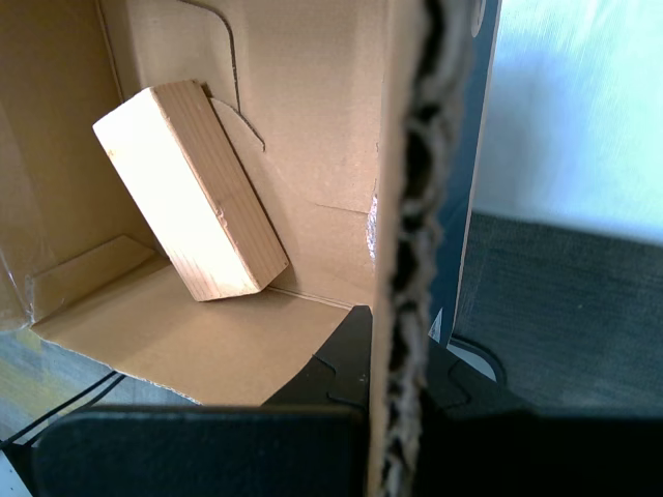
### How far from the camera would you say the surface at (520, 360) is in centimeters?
35.0 centimeters

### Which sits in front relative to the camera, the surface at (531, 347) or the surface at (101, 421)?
The surface at (101, 421)

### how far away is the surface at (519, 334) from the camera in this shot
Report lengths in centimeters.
34.5 centimeters

